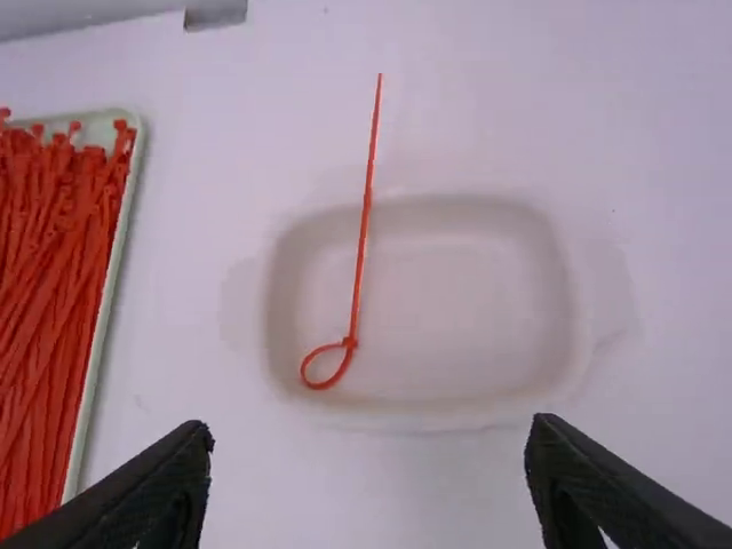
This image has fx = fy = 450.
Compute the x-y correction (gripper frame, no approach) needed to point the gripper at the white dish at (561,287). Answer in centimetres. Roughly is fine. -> right by 11 cm, down by 5 cm
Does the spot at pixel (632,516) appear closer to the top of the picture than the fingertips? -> no
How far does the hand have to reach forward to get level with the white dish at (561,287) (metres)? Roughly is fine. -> 0.17 m
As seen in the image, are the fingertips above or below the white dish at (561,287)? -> below
